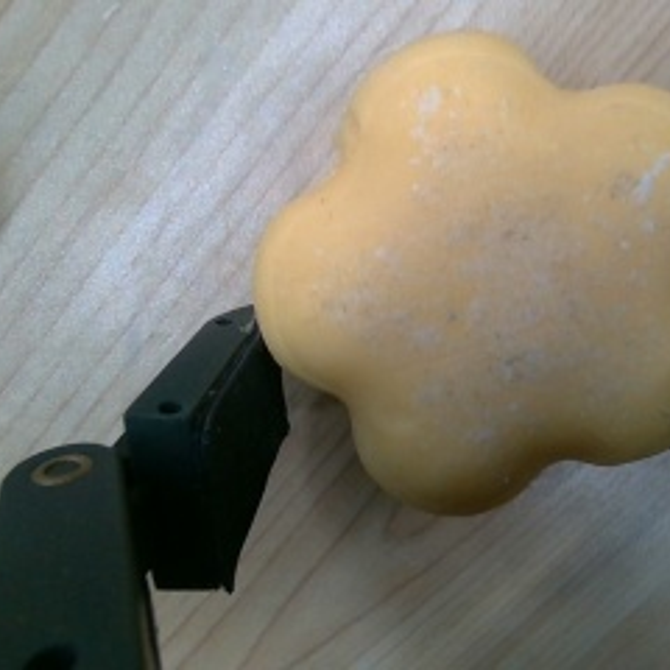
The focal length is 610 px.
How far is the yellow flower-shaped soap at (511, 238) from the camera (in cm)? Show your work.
Real size ≈ 5.1 cm
Opposite edges: (425, 505), (559, 91)
Size in pixels = sqrt((559 - 425)^2 + (505 - 91)^2) = 435 px
Distance = focal length * real size / size in pixels = 610 * 5.1 / 435 = 7.2 cm
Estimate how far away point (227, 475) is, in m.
0.073
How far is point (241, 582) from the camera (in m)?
0.118
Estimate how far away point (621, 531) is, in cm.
11.7
